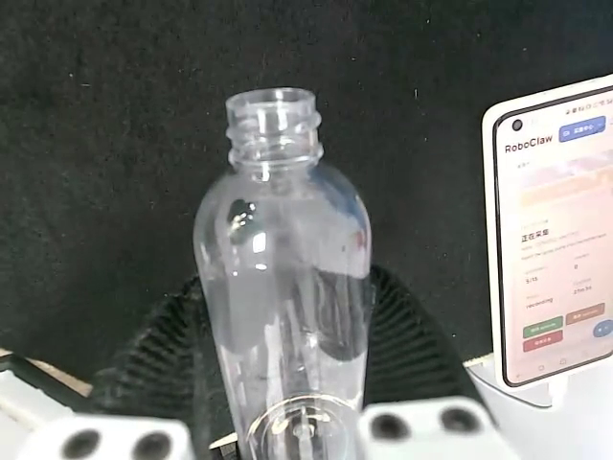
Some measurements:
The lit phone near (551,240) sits 21.7 cm from the camera.
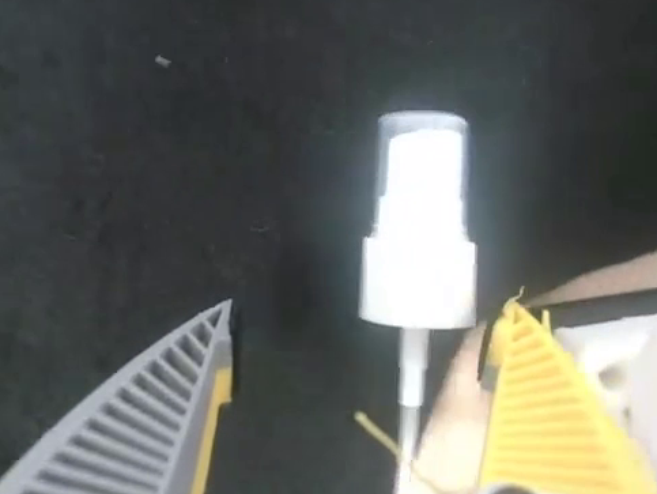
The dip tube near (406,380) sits 13.4 cm from the camera.
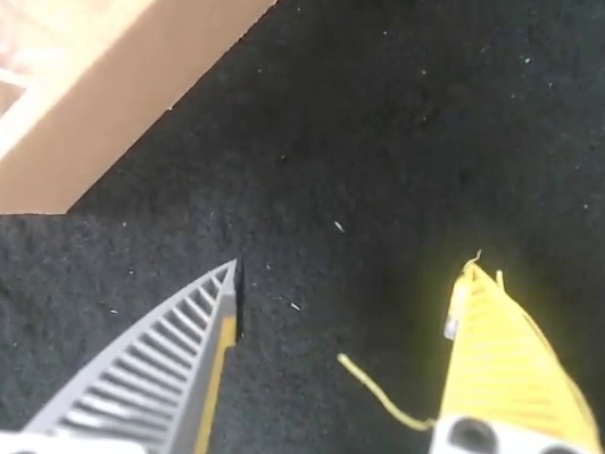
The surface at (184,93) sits 17.8 cm from the camera.
